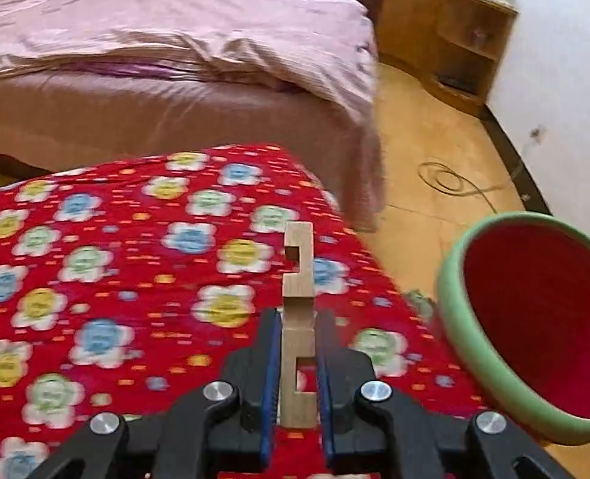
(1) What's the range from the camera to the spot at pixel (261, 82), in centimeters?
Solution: 80.1 cm.
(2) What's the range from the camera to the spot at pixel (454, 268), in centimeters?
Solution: 28.5 cm.
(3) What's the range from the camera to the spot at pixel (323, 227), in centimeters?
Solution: 31.7 cm.
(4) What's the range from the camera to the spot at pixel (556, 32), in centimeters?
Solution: 126.7 cm.
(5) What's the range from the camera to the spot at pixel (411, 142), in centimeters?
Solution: 176.3 cm.
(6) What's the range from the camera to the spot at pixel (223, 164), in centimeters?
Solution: 37.2 cm.
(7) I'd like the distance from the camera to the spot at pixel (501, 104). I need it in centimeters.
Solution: 188.7 cm.
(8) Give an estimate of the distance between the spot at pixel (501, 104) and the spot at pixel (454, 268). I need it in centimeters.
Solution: 212.0 cm.
